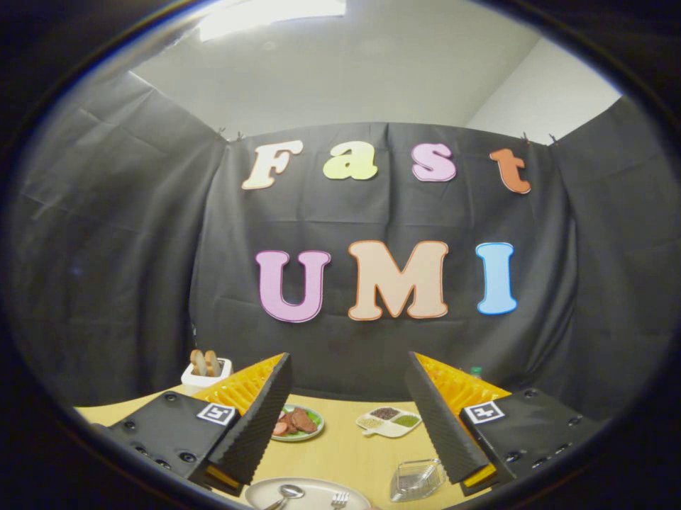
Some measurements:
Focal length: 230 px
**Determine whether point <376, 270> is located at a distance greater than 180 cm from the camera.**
no

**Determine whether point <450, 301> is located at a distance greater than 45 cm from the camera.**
yes

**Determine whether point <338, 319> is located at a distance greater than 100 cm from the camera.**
no

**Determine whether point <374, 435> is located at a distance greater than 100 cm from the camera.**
no

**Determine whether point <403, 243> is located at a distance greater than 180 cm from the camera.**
no

